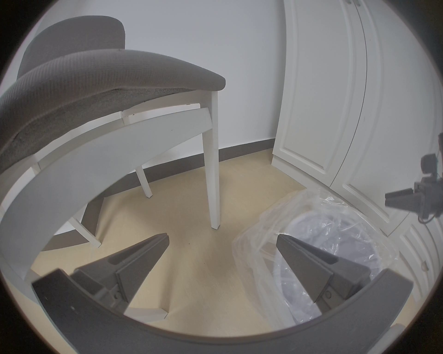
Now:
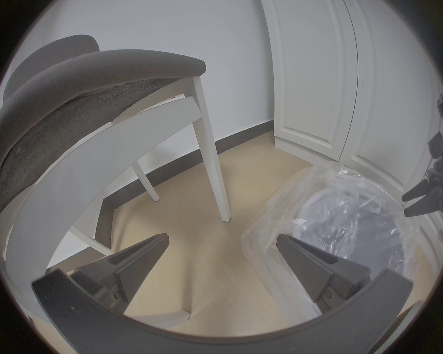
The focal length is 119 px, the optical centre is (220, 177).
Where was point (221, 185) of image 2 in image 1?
[216, 193]
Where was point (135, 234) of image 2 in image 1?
[122, 225]
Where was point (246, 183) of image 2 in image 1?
[239, 195]
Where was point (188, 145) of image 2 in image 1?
[192, 149]
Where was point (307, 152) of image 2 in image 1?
[301, 174]
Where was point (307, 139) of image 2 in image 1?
[303, 162]
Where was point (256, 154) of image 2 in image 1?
[253, 169]
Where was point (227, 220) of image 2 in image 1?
[215, 227]
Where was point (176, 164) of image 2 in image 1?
[174, 165]
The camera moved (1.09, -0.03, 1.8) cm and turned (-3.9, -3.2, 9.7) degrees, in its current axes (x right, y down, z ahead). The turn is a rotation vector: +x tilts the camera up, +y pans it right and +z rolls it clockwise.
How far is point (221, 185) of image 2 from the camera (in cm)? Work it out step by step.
In image 1: (216, 193)
Lens distortion: small
Corrected for the turn = (216, 193) rotated by (3.9, 3.2, -9.7) degrees = (225, 185)
Disparity in x = 225 - 221 = 4 px, too small to triangulate
Depth ≈ 30.4 cm
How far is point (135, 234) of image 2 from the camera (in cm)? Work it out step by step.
In image 1: (122, 225)
Lens distortion: too large to triangulate
Depth ≈ 41.4 cm
